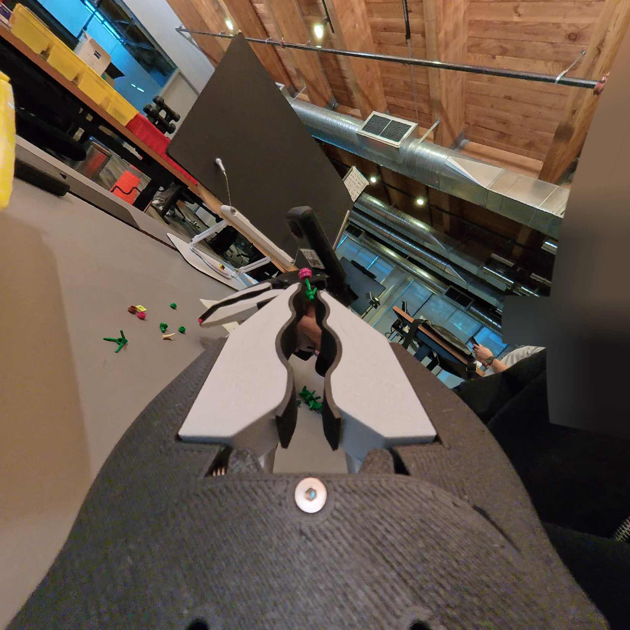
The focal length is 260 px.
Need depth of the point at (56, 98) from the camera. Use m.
1.23 m.
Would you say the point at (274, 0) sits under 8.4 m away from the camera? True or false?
True.
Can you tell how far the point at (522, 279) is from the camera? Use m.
4.32 m.
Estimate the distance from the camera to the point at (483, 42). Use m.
2.41 m.
